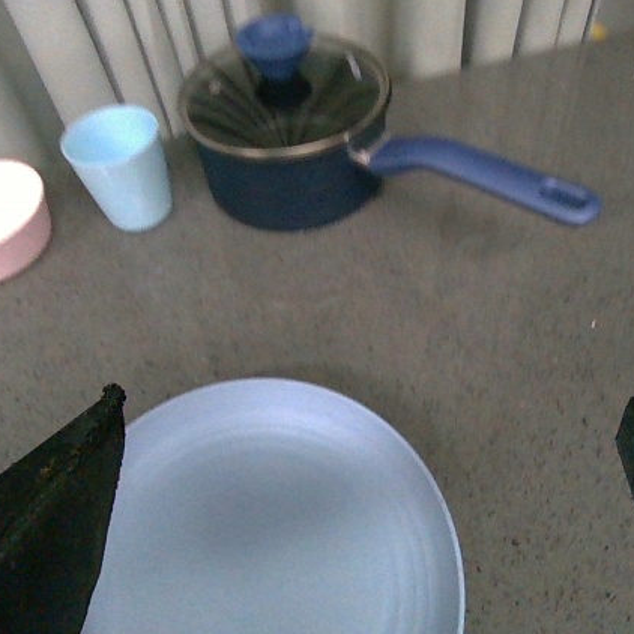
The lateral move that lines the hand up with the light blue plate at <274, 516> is 3.3 centimetres to the left.
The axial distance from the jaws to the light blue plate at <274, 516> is 14.8 centimetres.
